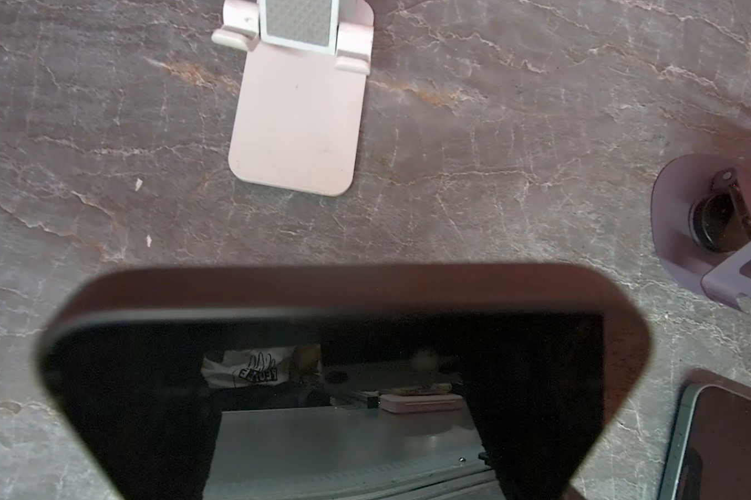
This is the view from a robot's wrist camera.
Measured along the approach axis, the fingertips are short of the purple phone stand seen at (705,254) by 14.0 cm.
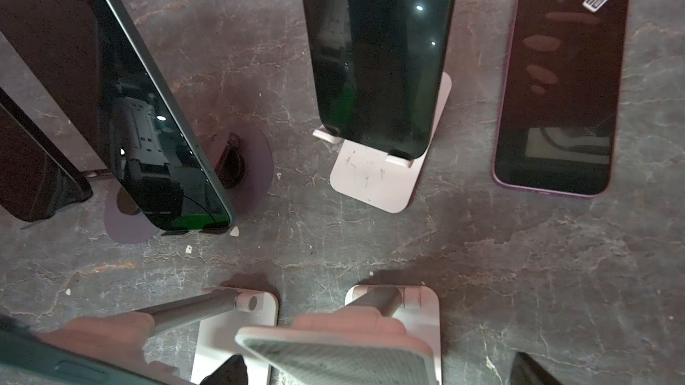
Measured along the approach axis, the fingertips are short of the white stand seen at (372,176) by 14.1 cm.
